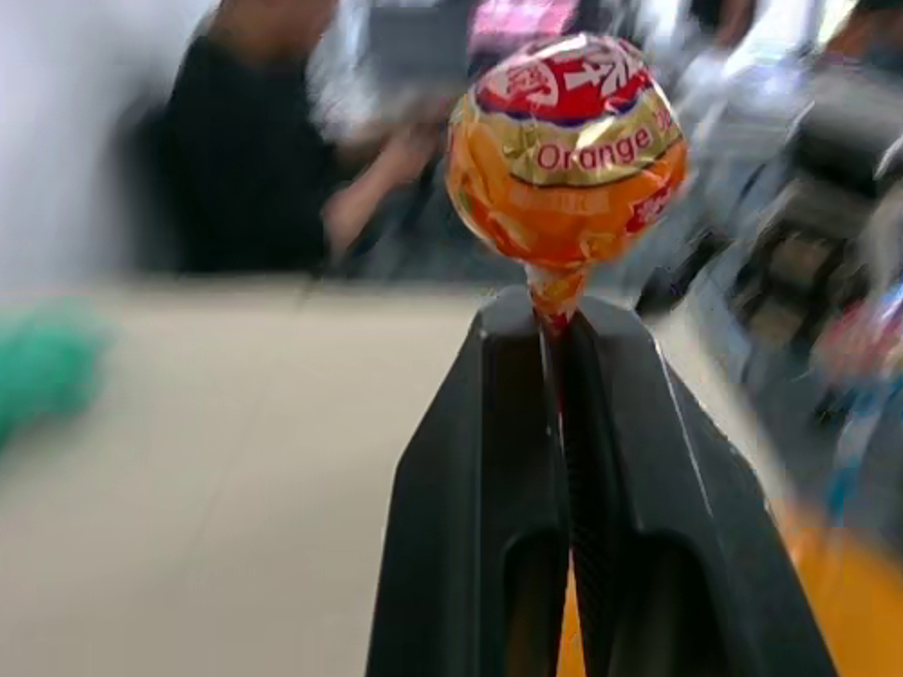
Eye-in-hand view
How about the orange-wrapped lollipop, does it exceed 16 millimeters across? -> yes
